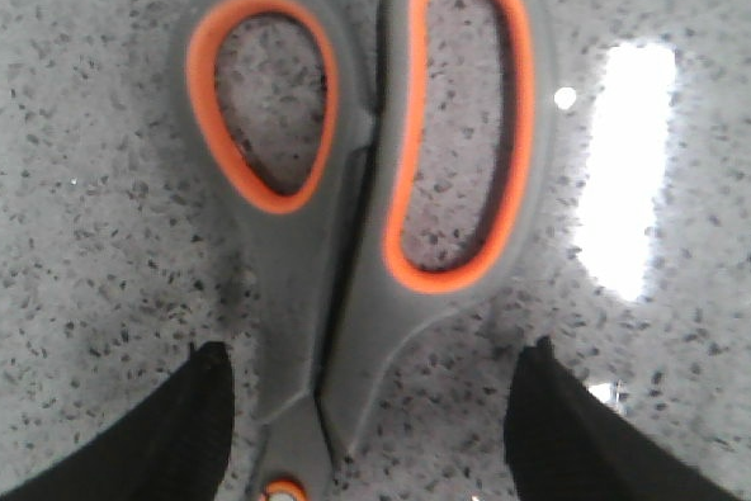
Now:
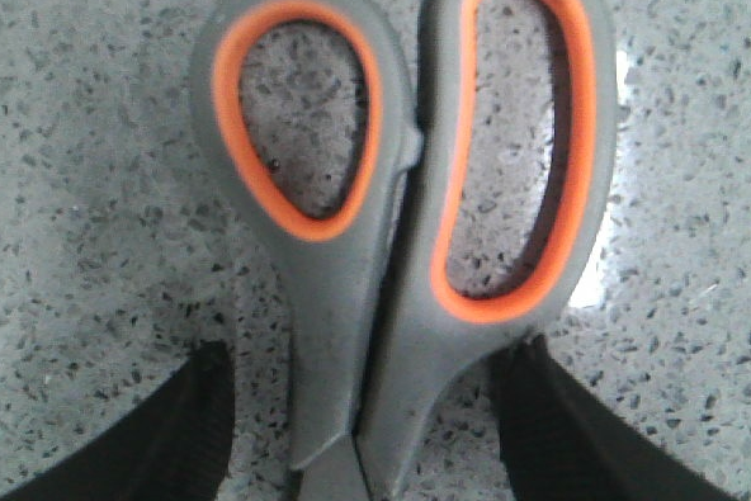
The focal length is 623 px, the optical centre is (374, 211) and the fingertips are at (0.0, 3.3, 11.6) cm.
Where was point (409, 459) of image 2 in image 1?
[365, 419]
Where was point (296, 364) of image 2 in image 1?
[262, 327]
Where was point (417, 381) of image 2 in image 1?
[372, 346]
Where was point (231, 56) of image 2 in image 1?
[205, 44]
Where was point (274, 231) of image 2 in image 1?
[242, 204]
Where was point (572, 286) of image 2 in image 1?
[516, 261]
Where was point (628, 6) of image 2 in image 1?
out of view
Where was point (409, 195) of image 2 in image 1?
[367, 175]
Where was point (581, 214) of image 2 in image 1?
[522, 194]
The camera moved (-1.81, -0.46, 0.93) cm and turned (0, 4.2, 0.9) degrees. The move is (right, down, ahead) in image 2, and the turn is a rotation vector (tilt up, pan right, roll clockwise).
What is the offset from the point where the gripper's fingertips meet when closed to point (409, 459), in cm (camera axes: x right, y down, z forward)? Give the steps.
Match in image 1: (365, 419)
Lens distortion: small
Without the rotation = (365, 419) rotated by (0, -4.2, -0.9) degrees = (322, 420)
Parallax in x = 322 − 409 = -87 px
Pixels from centre = 322 − 374 = -52 px
Depth = (focal length × move right − pixels from centre × move ahead) / parallax = (623 × (-1.81) − (-52) × 0.93) / (-87) = (-1127.63 − (-48.36)) / (-87) = -1079.27 / (-87) = 12.4 cm
Right of the camera = (x − centre x) × depth / focal length = (409 − 374) × 12.4 / 623 = 0.7 cm
Down from the camera = (y − centre y) × depth / focal length = (459 − 211) × 12.4 / 623 = 4.9 cm
From the fingertips = (right, down, depth) − fingertips = (0.7, 4.9, 12.4) − (0.0, 3.3, 11.6) = (0.7, 1.6, 0.8) cm
Between the fingers? maybe
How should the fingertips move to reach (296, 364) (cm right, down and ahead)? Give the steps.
Match in image 1: (262, 327)
Lens distortion: small
Without the rotation = (262, 327) rotated by (0, -4.2, -0.9) degrees = (216, 331)
Parallax in x = 216 − 296 = -80 px
Pixels from centre = 216 − 374 = -158 px
Depth = (focal length × move right − pixels from centre × move ahead) / parallax = (623 × (-1.81) − (-158) × 0.93) / (-80) = (-1127.63 − (-146.94)) / (-80) = -980.69 / (-80) = 12.3 cm
Right of the camera = (x − centre x) × depth / focal length = (296 − 374) × 12.3 / 623 = -1.5 cm
Down from the camera = (y − centre y) × depth / focal length = (364 − 211) × 12.3 / 623 = 3.0 cm
From the fingertips = (right, down, depth) − fingertips = (-1.5, 3.0, 12.3) − (0.0, 3.3, 11.6) = (-1.5, -0.3, 0.7) cm
Between the fingers? maybe
